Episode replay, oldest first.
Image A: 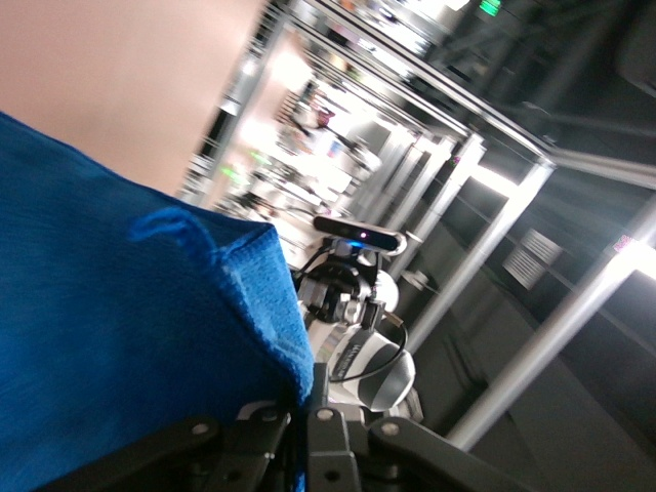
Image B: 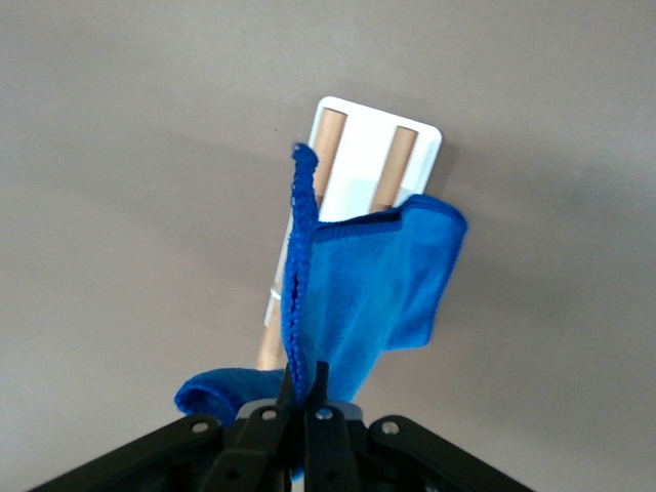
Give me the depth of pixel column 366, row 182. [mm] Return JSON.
{"answer_mm": 353}
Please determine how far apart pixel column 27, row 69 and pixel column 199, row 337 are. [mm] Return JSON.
{"answer_mm": 317}
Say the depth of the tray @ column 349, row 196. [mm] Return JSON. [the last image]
{"answer_mm": 360}
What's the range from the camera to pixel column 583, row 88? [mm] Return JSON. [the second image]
{"answer_mm": 306}
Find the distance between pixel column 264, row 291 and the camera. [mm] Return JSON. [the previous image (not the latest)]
{"answer_mm": 132}
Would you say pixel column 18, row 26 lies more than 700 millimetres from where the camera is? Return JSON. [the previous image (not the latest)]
{"answer": false}
